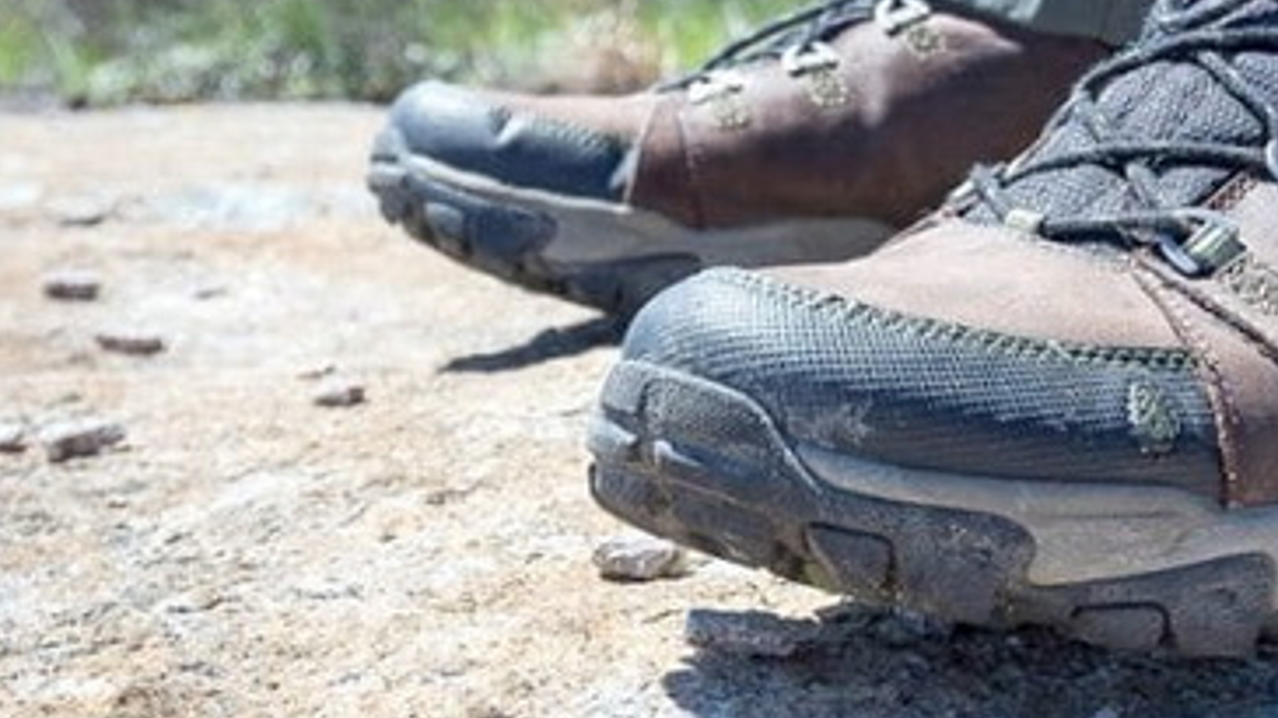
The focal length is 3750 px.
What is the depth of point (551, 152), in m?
1.210
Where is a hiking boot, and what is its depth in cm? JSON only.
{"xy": [1230, 330], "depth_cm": 87.0}
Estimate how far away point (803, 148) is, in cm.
121.3
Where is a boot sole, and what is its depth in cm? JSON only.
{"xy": [1178, 537], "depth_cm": 84.2}
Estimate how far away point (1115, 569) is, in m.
0.838
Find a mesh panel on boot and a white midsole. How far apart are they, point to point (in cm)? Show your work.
Mesh panel on boot: at (936, 383), depth: about 83.7 cm
White midsole: at (1255, 530), depth: about 84.9 cm
Difference across the image: about 8.0 cm
Depth difference = 84.9 - 83.7 = 1.2 cm
Distance = sqrt(difference across the image^2 + depth difference^2) = sqrt(8.0^2 + 1.2^2) = 8.1 cm
